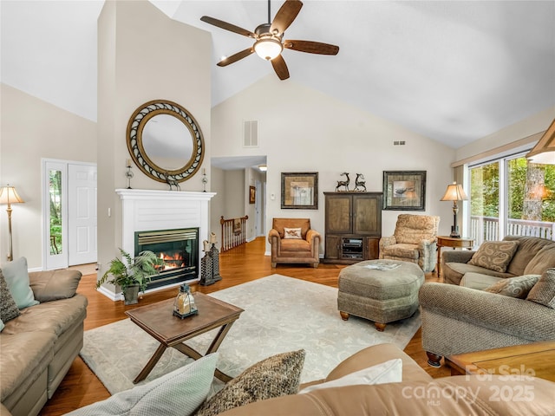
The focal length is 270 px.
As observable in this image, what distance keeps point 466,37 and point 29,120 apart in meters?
6.35

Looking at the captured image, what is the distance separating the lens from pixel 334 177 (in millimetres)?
5961

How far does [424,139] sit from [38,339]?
6425 millimetres

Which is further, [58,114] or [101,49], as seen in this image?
[58,114]

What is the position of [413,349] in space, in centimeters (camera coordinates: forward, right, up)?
(225, 114, -119)

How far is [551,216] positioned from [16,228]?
25.9 ft

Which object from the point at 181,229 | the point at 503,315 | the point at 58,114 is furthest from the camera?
the point at 58,114

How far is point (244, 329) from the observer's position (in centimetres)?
257

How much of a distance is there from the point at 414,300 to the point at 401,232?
255 centimetres

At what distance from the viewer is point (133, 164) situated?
357 cm

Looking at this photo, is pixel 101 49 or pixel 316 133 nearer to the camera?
pixel 101 49

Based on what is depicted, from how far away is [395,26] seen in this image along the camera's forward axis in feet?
10.0

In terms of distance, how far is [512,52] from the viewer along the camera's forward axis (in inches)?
104

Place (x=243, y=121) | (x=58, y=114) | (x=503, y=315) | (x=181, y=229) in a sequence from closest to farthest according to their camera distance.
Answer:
(x=503, y=315)
(x=181, y=229)
(x=58, y=114)
(x=243, y=121)

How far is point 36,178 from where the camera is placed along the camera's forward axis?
4.59 metres

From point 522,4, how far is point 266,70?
445cm

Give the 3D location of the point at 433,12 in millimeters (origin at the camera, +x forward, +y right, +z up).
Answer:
(2684, 1562, 1962)

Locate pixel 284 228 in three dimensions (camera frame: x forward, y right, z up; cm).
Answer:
(572, 14, -44)

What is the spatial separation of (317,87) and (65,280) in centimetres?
543

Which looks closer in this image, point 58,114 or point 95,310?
point 95,310

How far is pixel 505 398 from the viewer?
0.51 m

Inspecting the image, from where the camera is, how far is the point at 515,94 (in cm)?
313

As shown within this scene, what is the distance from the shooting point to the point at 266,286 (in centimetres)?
391
